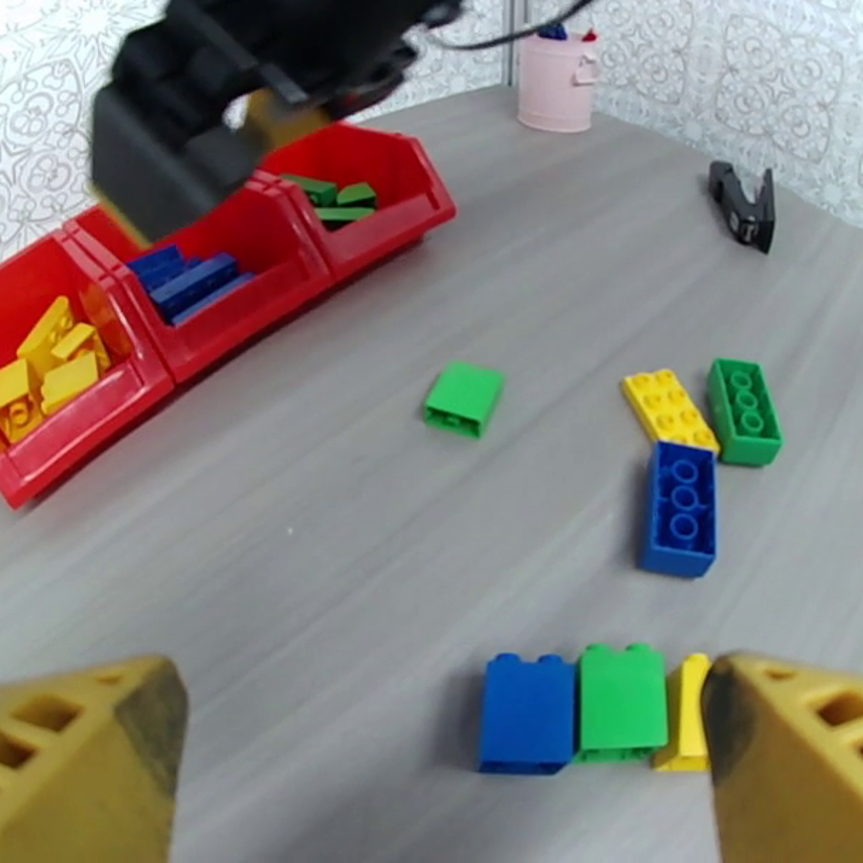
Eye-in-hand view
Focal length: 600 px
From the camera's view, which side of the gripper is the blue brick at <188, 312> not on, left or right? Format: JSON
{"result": "right"}
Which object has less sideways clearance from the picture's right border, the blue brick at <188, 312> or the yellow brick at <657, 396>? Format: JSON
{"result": "the yellow brick"}
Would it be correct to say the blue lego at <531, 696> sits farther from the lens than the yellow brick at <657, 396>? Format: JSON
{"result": "no"}
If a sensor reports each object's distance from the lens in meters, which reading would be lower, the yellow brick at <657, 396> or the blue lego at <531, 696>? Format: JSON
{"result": "the blue lego"}
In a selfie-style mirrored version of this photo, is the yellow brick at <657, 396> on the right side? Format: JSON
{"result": "no"}
